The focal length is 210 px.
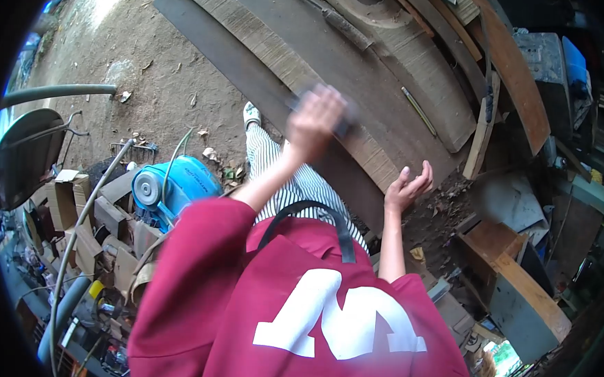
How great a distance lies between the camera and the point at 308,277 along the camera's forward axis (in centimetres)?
22.1

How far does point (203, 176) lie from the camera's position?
1.074 metres

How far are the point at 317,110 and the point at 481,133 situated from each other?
17.12 inches

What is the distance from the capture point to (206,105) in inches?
41.70

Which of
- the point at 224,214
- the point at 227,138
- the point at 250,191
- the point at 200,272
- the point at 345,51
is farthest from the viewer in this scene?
the point at 227,138

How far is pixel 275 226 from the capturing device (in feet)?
1.331

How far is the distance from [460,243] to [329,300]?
79.05 inches

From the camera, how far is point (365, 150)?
16.03 inches

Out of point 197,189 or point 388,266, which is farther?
point 197,189

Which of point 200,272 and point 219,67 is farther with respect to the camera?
point 219,67

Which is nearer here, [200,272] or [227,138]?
[200,272]

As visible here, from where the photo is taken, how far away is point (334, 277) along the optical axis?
24.0cm

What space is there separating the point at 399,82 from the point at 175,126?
3.953 feet

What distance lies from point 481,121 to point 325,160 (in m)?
0.429

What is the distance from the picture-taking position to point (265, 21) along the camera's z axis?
31.2cm

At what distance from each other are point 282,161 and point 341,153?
0.133 metres

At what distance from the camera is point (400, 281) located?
329 mm

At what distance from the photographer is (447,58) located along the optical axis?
329 mm

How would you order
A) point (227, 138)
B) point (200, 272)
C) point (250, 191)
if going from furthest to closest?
point (227, 138), point (250, 191), point (200, 272)

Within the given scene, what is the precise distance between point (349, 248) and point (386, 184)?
0.548ft

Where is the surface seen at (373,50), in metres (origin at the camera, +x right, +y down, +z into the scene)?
(0.141, -0.282, 0.346)

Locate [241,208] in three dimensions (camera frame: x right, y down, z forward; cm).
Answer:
(-8.5, 2.8, 28.6)

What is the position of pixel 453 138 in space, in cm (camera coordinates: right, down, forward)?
(36.7, -12.3, 40.8)
